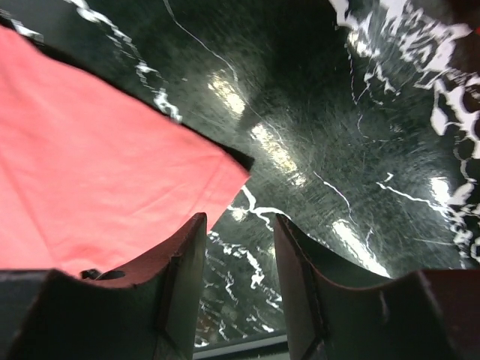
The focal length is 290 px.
* **forward end effector travel left to the salmon-pink cloth near (x=102, y=178):** 6 centimetres
* **the salmon-pink cloth near (x=102, y=178) left-right offset relative to the gripper:** 10 centimetres left
